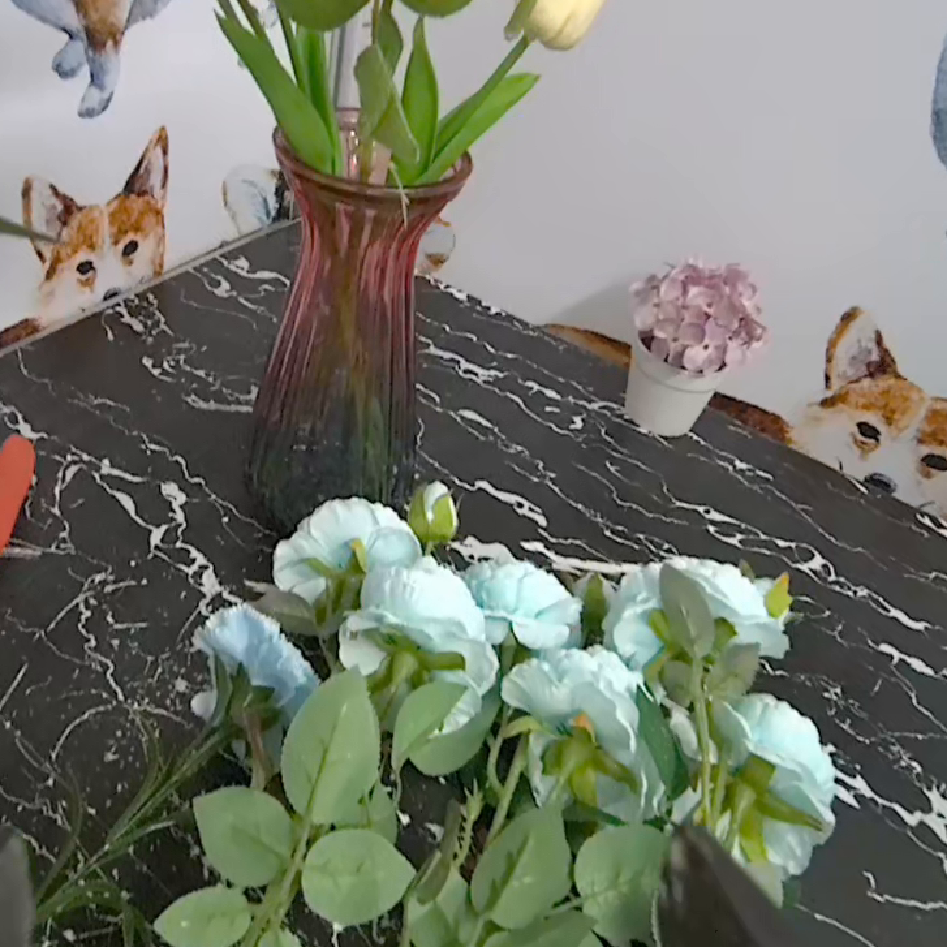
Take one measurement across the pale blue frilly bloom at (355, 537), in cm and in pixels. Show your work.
Actual span ≈ 7.1 cm
Edge pixels: (273, 572), (401, 519)
Apparent span = √((401 − 273)² + (572 − 519)²) = 139 px
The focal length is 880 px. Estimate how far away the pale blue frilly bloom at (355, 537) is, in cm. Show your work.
Distance = focal length × actual span / apparent span = 880 × 7.1 / 139 = 44.9 cm
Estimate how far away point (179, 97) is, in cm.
70.4
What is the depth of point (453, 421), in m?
0.622
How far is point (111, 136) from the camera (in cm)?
66.4
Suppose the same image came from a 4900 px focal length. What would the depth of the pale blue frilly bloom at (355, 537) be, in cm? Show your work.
Distance = focal length × actual span / apparent span = 4900 × 7.1 / 139 = 250.3 cm
